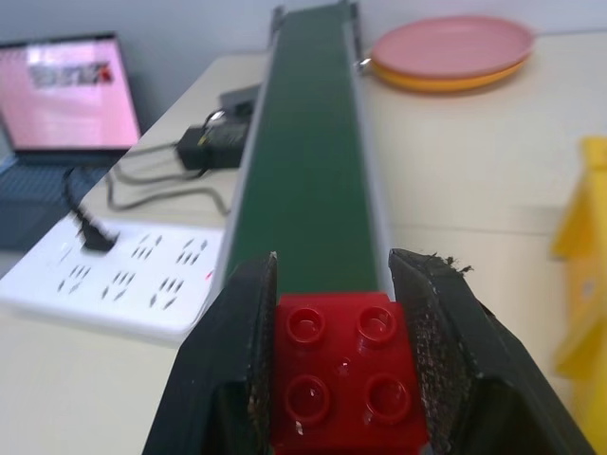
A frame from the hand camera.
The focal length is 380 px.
Q: Give the 3D distance separating the surface at (289,427) and the block at (346,367). (in inches) Digits only.
A: 0.6
Q: What's the camera's distance to the block at (346,367)? (in inches) Digits only.
A: 3.1
Q: What margin of depth does the surface at (125,235) have over the surface at (265,293)? (in inches) Digits only.
A: 10.1
Q: How far does the camera sit from the surface at (101,74)? (in inches) Digits only.
A: 29.3
Q: From where this photo was taken, how far away is the surface at (281,109)? (in inches) Digits only.
A: 13.8
Q: Distance from camera: which is greater, the surface at (97,287) or the surface at (412,411)?
A: surface at (97,287)
